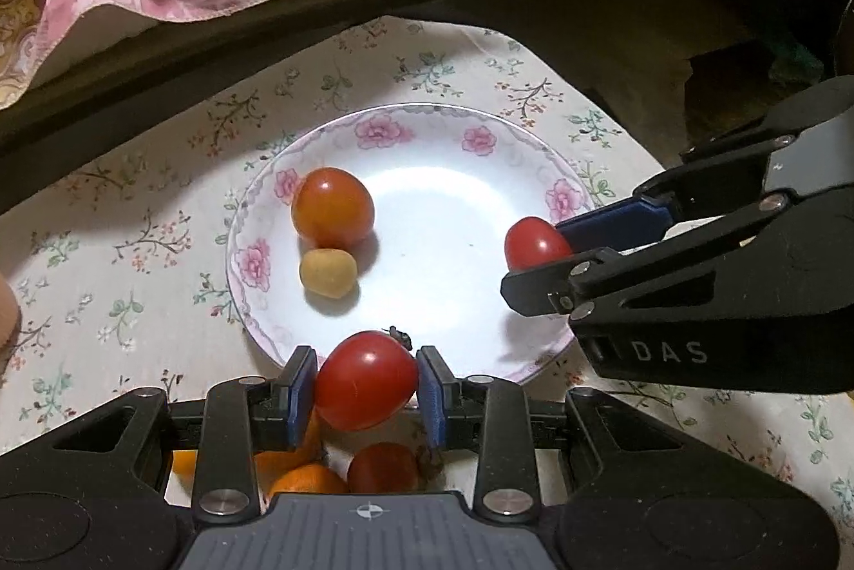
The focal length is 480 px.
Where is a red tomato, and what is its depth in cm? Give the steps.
Pixel: (368, 378)
Opposite edges: (325, 421), (400, 345)
Size in pixels = sqrt((400 - 325)^2 + (421 - 345)^2) = 107 px
Real size: about 3.4 cm
Distance = focal length * real size / size in pixels = 480 * 3.4 / 107 = 15.3 cm
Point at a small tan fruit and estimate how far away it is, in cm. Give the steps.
Pixel: (325, 270)
Opposite edges: (299, 274), (356, 274)
Size in pixels = 356 - 299 = 57 px
Real size: about 2.7 cm
Distance = focal length * real size / size in pixels = 480 * 2.7 / 57 = 22.7 cm
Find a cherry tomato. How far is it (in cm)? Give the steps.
Pixel: (332, 206)
Opposite edges: (298, 187), (369, 233)
Size in pixels = sqrt((369 - 298)^2 + (233 - 187)^2) = 85 px
Real size: about 4.1 cm
Distance = focal length * real size / size in pixels = 480 * 4.1 / 85 = 23.2 cm
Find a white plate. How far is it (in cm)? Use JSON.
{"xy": [451, 177], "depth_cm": 27.4}
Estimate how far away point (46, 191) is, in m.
0.298
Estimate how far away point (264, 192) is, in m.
0.254
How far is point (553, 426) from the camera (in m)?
0.096
